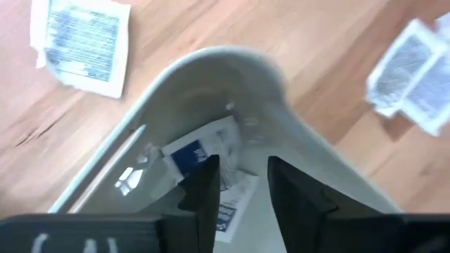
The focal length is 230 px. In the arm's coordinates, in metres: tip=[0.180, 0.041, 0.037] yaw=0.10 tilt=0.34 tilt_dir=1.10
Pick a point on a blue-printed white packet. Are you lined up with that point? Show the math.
Blue-printed white packet: at (214, 140)
Going straight down, the gripper lands at: (232, 154)
Gap right in the image ≈ -0.011 m
Gap up in the image ≈ 0.010 m
Image right, in the arm's axes = (cos(yaw), sin(yaw)) = (cos(0.10), sin(0.10)) = (0.995, 0.100)
Image up, in the arm's axes = (-sin(yaw), cos(yaw)) = (-0.100, 0.995)
Move = gap right × image right + gap up × image up = -0.011 × (0.995, 0.100) + 0.010 × (-0.100, 0.995) = (-0.012, 0.009) m
Target = tip + move = (0.180, 0.041) + (-0.012, 0.009) = (0.168, 0.050) m
Distance to move = √((-0.012)² + 0.009²) = 0.015 m
Lined up (within 0.02 m)? 0.015 < 0.02, so yes
